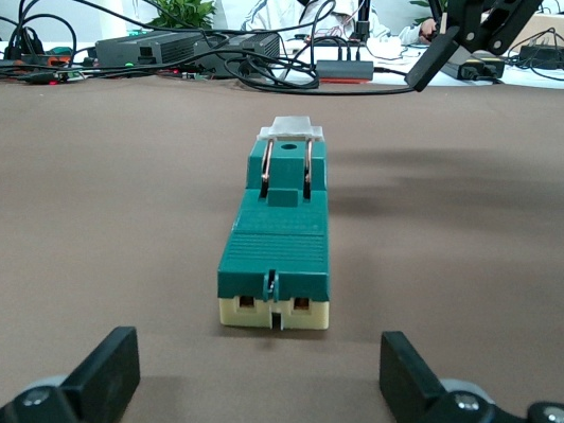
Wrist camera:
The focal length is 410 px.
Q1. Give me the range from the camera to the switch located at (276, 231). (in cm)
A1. Around 18.0cm.

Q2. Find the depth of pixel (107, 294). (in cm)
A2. Around 19.1cm.

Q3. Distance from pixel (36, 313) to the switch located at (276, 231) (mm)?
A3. Around 109mm.

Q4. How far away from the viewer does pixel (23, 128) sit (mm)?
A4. Around 430mm.

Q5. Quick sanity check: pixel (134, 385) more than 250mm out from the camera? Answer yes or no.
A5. No.

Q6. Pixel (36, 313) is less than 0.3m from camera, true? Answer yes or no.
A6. Yes.

